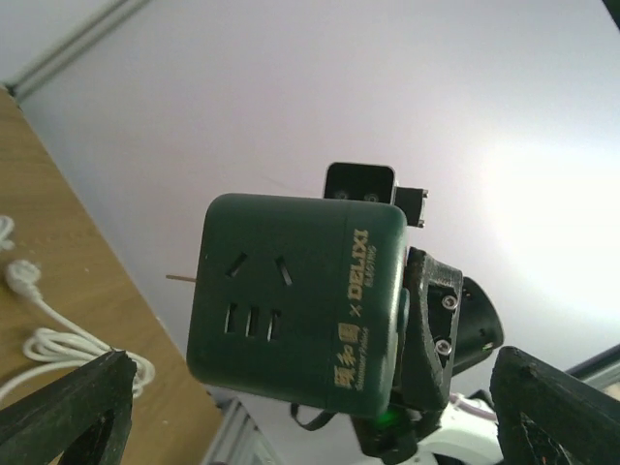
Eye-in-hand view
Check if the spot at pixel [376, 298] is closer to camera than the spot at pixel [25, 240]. Yes
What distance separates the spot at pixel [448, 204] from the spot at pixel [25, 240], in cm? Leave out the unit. 65.8
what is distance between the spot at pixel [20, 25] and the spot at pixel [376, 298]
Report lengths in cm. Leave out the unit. 78.8
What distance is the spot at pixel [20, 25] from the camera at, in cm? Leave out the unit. 60.8
